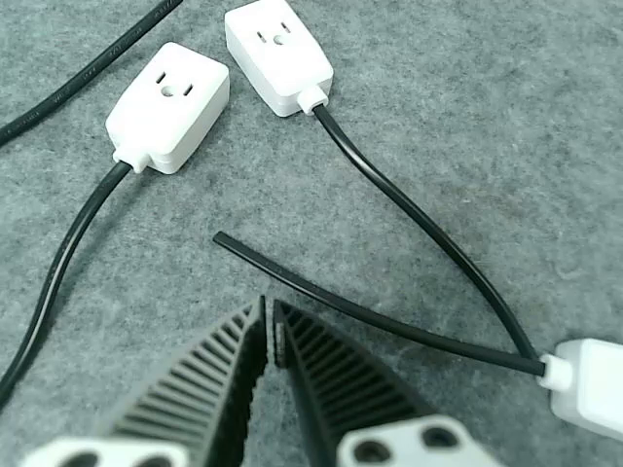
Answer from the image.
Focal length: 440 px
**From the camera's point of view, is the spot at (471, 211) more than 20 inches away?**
no

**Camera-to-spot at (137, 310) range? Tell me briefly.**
Roughly 6.1 inches.

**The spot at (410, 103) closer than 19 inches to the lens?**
yes

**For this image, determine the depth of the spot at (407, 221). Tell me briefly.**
Somewhere near 7.1 inches.

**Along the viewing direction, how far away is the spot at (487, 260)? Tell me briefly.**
Somewhere near 7.0 inches.

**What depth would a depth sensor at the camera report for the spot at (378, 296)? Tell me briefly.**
6.6 inches, roughly.

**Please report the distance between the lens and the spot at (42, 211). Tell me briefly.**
The camera is 6.5 inches from the spot at (42, 211).

